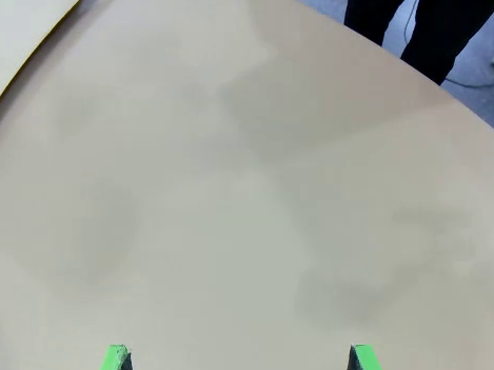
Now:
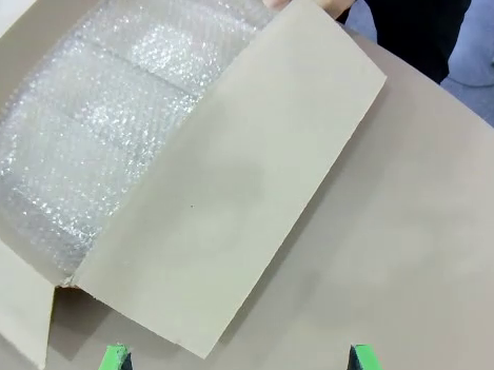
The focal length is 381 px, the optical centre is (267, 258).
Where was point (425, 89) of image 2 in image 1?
[426, 90]
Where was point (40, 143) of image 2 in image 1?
[40, 143]
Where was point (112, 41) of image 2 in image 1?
[112, 41]
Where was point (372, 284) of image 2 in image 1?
[372, 284]
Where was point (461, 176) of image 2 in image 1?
[461, 176]
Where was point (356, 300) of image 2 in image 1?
[356, 301]
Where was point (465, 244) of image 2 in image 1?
[464, 244]
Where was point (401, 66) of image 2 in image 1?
[401, 67]
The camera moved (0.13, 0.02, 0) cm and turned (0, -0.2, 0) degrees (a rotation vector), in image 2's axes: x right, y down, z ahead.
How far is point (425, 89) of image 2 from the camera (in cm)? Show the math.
Match in image 1: (426, 90)
Lens distortion: too large to triangulate
Depth ≈ 40.9 cm
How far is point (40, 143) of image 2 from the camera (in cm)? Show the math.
Match in image 1: (40, 143)
Lens distortion: too large to triangulate
Depth ≈ 36.8 cm
